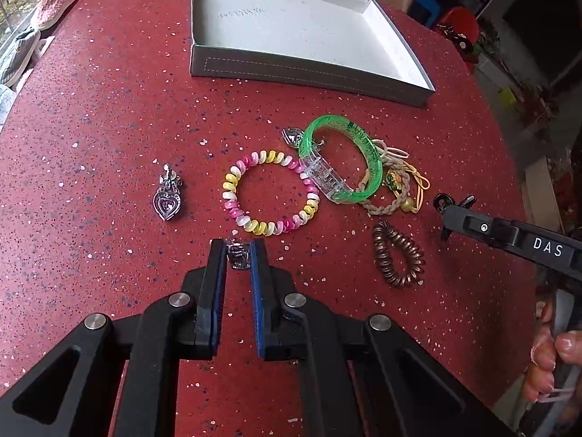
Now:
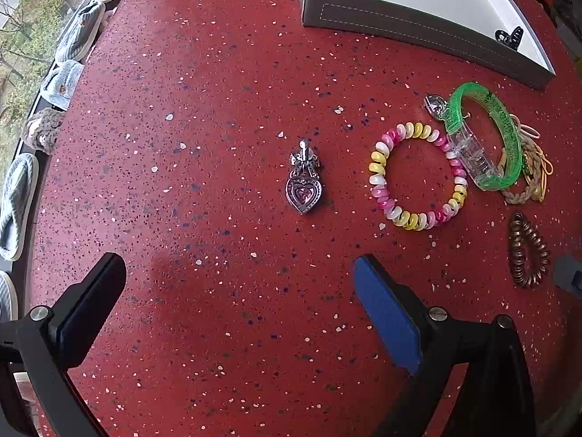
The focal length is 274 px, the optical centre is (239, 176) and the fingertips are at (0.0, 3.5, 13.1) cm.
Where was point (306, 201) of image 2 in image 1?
[169, 211]
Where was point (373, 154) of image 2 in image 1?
[227, 175]
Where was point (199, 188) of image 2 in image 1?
[91, 200]
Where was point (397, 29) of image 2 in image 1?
[271, 73]
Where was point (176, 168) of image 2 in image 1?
[76, 184]
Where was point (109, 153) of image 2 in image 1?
[29, 170]
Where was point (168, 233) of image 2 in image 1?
[68, 233]
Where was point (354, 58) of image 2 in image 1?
[224, 100]
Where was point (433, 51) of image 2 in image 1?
[306, 88]
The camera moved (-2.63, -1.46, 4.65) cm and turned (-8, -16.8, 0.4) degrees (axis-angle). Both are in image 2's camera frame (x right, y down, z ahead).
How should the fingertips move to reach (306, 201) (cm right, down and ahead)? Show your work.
Same point in image 1: (169, 211)
Lens distortion: small
Without the rotation = (169, 211) rotated by (8, 16.8, -0.4) degrees = (251, 172)
Disparity in x = 251 - 306 = -55 px
Pixels from centre = 251 - 239 = 12 px
Depth = (focal length * move right - pixels from centre * move ahead) / disparity = (274 * (-2.63) - 12 * 4.65) / (-55) = (-720.62 - 55.8) / (-55) = -776.42 / (-55) = 14.1 cm
Right of the camera: about 3.6 cm
Down from the camera: about 1.3 cm
Offset = (right, down, depth) - fingertips = (3.6, 1.3, 14.1) - (0.0, 3.5, 13.1) = (3.6, -2.2, 1.0) cm
Is that point where the fingertips would close? no
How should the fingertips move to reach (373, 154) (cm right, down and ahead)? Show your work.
Same point in image 1: (227, 175)
Lens distortion: too large to triangulate
Depth: about 13.6 cm
Right of the camera: about 7.3 cm
Down from the camera: about -1.2 cm
Offset = (right, down, depth) - fingertips = (7.3, -1.2, 13.6) - (0.0, 3.5, 13.1) = (7.3, -4.7, 0.5) cm
Is that point where the fingertips would close? no
